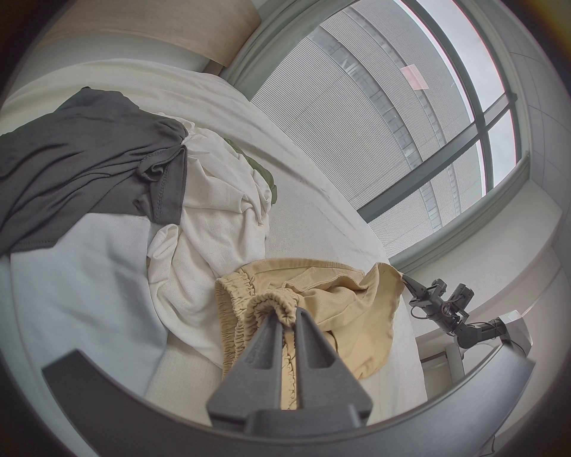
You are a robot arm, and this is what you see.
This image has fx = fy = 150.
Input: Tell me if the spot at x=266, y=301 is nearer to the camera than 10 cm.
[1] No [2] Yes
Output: [2]
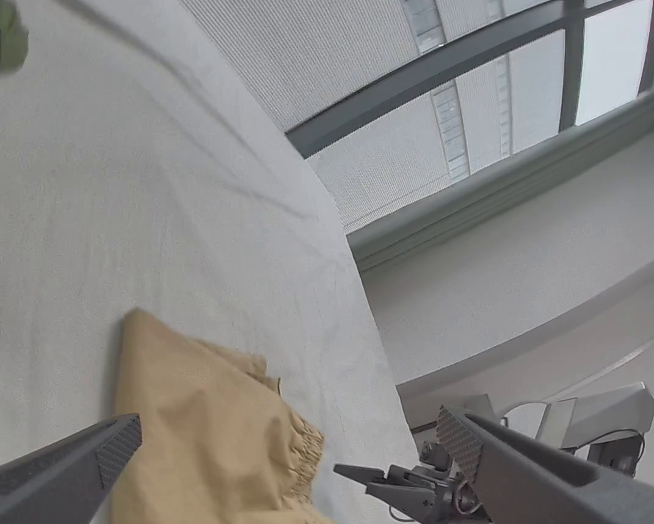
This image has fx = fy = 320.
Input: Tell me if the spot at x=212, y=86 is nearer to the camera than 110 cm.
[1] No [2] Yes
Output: [2]
